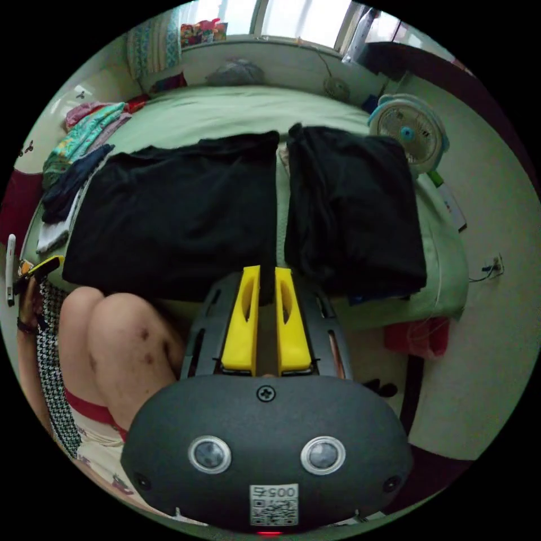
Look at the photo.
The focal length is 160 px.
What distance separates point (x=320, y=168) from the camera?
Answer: Close to 19.2 cm.
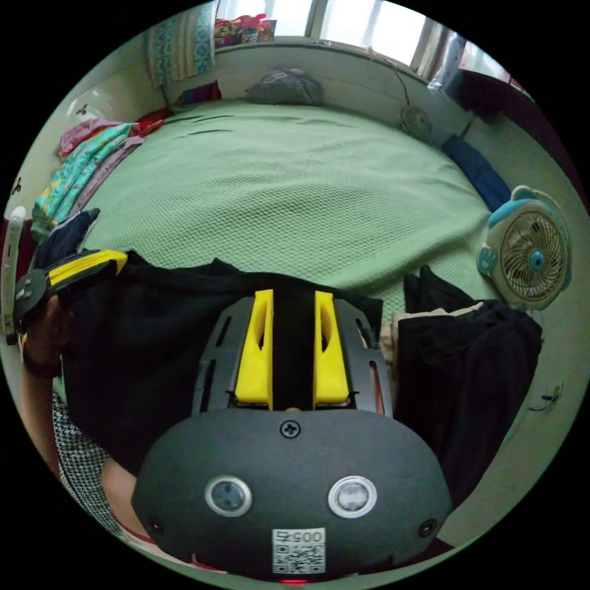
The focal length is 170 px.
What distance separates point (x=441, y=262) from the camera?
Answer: Close to 23.6 cm.
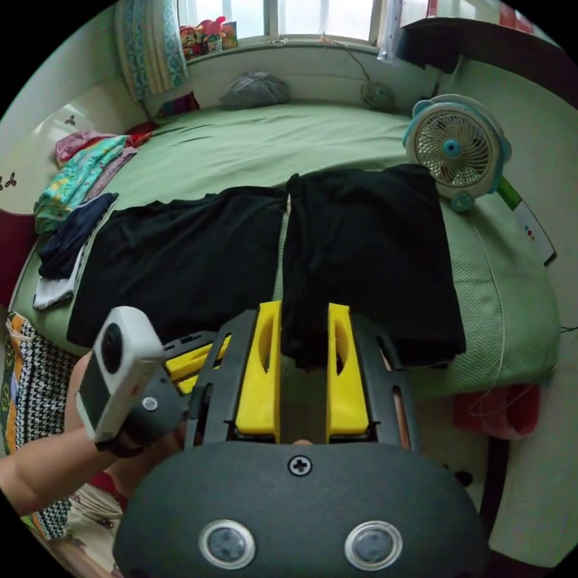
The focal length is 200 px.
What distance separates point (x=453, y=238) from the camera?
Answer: Close to 36.8 cm.
